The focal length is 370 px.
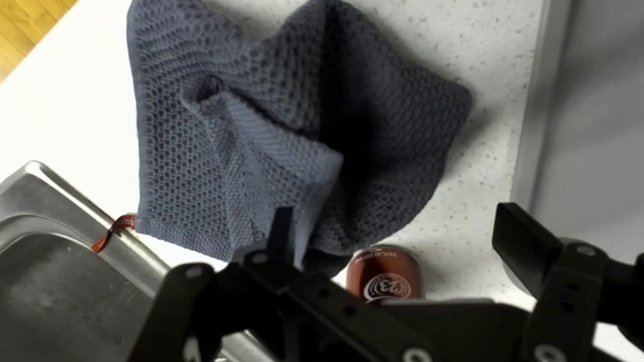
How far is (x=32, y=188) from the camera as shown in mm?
275

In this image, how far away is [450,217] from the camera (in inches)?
10.10

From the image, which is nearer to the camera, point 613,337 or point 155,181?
point 155,181

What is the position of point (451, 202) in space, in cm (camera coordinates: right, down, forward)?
(8.7, 1.5, 25.0)

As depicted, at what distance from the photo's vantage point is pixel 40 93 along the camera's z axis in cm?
23.7

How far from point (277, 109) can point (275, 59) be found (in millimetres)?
21

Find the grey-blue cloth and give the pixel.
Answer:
(239, 136)

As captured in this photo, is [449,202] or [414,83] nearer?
[414,83]

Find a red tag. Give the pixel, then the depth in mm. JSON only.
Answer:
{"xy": [117, 229], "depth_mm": 293}

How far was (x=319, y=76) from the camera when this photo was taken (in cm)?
17.8

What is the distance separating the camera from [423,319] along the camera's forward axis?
0.088 meters

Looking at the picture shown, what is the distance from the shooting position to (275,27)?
0.658 feet

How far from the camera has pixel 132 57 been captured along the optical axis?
195mm

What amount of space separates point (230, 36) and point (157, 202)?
150 millimetres

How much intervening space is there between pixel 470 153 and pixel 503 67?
0.176 feet

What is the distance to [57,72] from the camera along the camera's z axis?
0.228m

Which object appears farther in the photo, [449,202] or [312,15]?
[449,202]

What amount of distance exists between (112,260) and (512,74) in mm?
324

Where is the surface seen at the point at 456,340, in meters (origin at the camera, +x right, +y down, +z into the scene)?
(0.030, 0.035, 0.082)
